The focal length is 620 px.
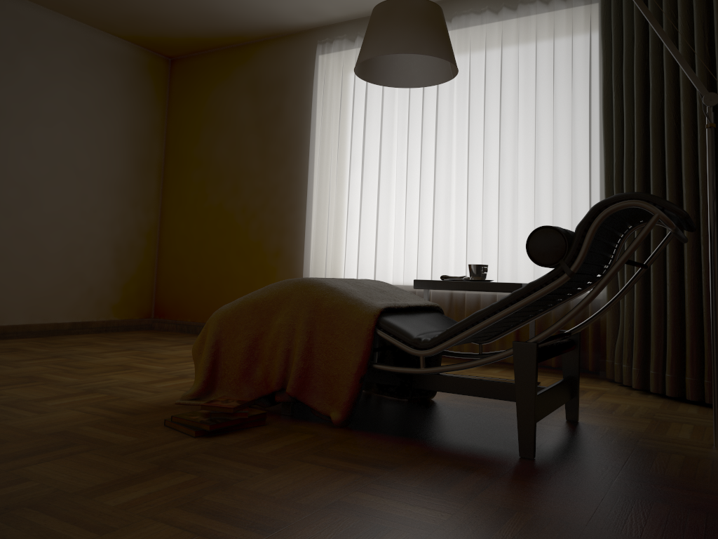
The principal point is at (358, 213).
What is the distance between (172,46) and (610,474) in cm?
490

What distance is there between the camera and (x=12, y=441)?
1844 millimetres

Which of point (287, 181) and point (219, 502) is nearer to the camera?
point (219, 502)

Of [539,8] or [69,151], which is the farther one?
[69,151]

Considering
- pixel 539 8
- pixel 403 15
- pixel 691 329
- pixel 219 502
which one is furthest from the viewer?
pixel 539 8

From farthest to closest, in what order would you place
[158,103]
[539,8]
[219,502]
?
[158,103]
[539,8]
[219,502]

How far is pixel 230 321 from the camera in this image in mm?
2494

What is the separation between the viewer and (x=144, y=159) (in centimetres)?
547

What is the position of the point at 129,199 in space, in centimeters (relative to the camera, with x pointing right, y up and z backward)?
(-197, 12, -532)

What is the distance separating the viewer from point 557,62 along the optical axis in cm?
379

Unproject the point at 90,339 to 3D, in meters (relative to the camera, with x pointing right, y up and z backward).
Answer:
(-1.97, -0.92, -4.56)

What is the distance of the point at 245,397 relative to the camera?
222 centimetres

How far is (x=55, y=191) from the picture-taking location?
474 cm

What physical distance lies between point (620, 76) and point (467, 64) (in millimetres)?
1026

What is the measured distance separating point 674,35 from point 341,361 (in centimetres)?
231

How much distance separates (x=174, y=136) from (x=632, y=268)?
4037mm

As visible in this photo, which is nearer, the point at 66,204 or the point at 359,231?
the point at 359,231

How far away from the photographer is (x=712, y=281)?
212 centimetres

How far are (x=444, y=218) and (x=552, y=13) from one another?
56.9 inches

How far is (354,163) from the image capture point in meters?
4.47

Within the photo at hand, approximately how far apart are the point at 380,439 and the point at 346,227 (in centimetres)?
256

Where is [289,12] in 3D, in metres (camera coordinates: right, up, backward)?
(-0.52, 1.50, -4.64)

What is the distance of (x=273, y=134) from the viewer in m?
5.01
